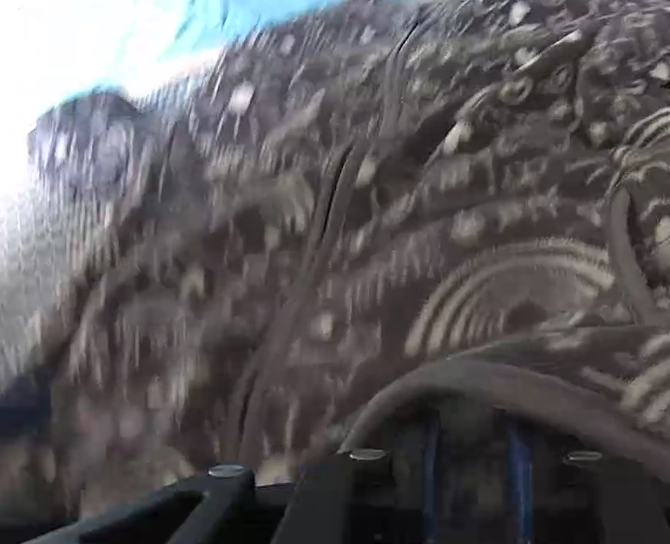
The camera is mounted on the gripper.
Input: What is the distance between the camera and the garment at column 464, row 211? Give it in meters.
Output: It's 0.265 meters away.
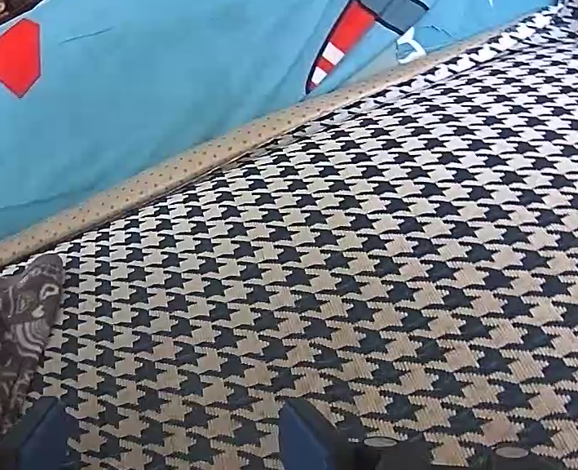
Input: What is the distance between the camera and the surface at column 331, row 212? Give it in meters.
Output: It's 0.395 meters away.
